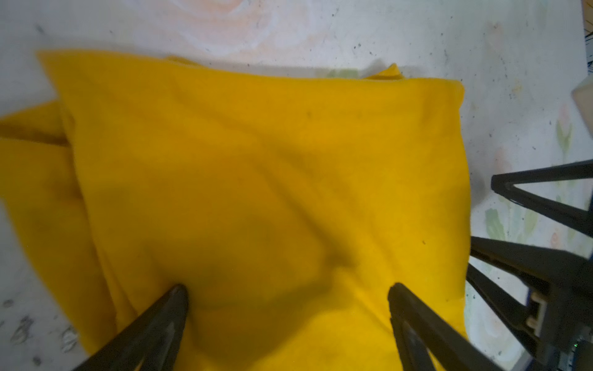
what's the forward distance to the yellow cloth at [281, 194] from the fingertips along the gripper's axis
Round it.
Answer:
Approximately 3 centimetres.
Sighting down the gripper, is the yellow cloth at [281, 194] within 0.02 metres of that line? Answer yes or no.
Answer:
No
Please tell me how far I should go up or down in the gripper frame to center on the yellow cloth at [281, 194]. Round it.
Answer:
4 centimetres up.
